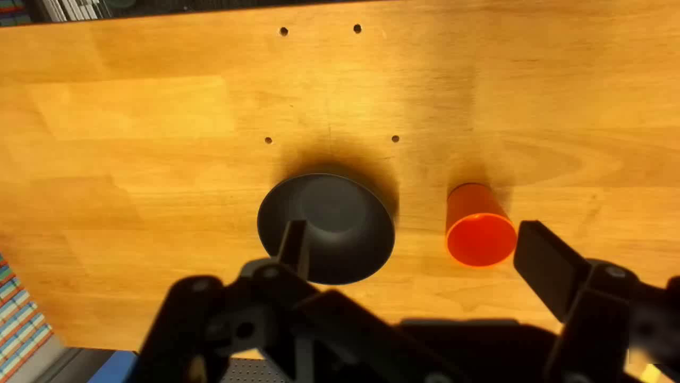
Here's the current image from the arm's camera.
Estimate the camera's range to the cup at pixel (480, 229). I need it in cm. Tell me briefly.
Seen from the camera, the cup at pixel (480, 229) lies at a depth of 48.2 cm.
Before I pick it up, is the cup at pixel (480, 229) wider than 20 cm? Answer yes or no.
No.
